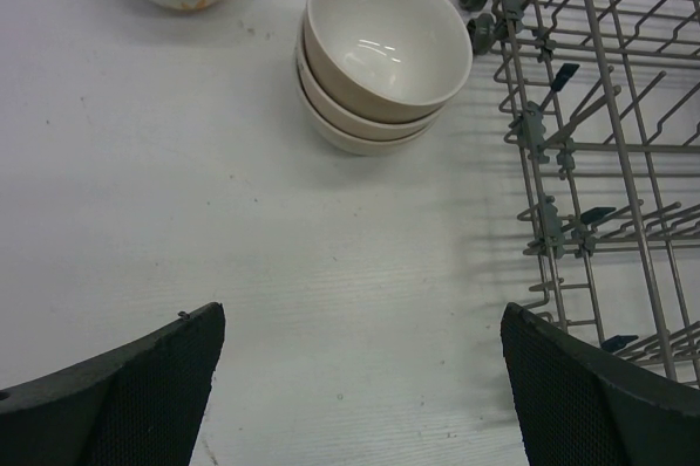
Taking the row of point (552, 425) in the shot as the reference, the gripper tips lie above it.
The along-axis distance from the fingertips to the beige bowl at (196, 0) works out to 29.5cm.
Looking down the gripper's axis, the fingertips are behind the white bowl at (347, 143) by 21.0cm.
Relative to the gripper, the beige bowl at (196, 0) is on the left.
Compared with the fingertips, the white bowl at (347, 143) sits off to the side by 1.6cm to the left.
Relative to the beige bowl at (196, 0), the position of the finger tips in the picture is lower.
